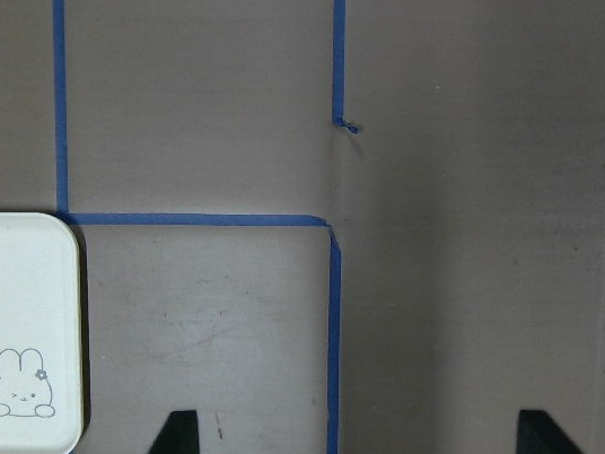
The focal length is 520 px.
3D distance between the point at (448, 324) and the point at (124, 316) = 29.1cm
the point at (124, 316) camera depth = 47.4cm
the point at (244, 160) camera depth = 46.2cm
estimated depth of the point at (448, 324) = 46.5cm
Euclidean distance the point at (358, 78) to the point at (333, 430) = 31.6cm
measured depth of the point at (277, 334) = 47.1cm
